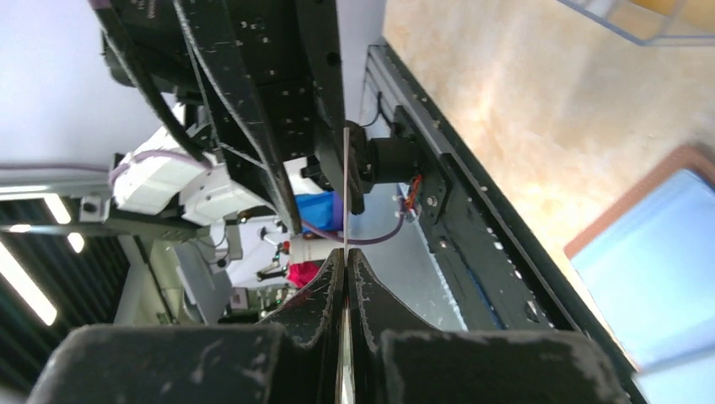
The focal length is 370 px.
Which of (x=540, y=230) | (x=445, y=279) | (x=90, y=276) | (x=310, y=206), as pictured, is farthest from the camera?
(x=90, y=276)

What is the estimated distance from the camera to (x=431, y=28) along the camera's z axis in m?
0.443

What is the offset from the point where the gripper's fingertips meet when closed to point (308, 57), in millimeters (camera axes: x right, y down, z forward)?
(-21, -95, 36)

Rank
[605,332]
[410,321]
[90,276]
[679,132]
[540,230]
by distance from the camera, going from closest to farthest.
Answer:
1. [410,321]
2. [679,132]
3. [605,332]
4. [540,230]
5. [90,276]

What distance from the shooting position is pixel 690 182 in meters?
0.174

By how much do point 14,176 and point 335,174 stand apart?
2.721 feet

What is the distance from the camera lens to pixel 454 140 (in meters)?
0.412

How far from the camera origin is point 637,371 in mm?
214

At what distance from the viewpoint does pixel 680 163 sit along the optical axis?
0.184 meters

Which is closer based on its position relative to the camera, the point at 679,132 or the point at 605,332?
the point at 679,132

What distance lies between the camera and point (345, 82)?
0.745m

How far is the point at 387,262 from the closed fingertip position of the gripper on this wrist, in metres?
0.538

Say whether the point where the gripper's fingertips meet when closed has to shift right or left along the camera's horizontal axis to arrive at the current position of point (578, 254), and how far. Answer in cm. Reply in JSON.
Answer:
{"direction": "right", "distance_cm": 15.2}

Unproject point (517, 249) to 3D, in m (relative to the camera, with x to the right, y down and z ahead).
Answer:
(0.142, 0.040, 0.324)

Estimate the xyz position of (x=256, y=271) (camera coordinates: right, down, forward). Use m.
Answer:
(-0.881, 0.584, 3.174)

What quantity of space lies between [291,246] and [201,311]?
0.327 m

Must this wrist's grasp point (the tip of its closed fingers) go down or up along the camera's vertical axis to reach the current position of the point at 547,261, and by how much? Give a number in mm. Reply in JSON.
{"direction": "down", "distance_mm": 25}

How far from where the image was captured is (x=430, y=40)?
44.9cm

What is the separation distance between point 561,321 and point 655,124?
6.16 inches

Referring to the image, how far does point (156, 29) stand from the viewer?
232 millimetres

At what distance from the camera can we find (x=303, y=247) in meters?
1.011

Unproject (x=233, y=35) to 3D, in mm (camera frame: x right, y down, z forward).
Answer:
(-60, -82, 176)

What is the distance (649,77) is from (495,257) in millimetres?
195

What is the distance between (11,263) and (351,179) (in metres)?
3.777

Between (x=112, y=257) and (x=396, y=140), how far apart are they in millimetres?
4555

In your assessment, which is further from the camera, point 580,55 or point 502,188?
point 502,188

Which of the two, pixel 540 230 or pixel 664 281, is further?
pixel 540 230
